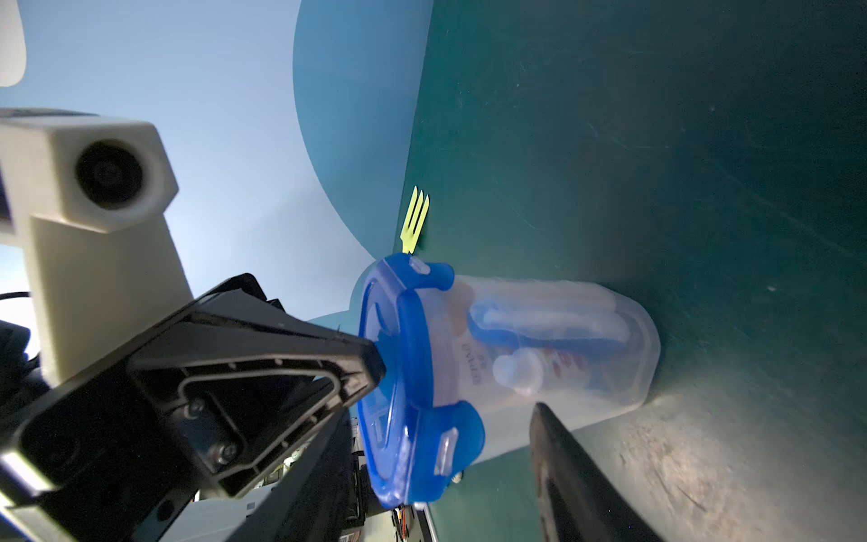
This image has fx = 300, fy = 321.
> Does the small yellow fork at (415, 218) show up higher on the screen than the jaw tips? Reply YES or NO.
YES
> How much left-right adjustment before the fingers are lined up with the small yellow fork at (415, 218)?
left by 3.5 cm
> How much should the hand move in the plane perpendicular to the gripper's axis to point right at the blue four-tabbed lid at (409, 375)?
left by 0.9 cm, up by 0.8 cm
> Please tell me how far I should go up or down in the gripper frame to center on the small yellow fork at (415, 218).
down by 8.6 cm
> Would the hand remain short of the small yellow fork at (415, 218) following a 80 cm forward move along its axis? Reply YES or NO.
NO
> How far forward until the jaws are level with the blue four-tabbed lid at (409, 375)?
approx. 1.1 cm
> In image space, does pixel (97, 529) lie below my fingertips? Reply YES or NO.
YES
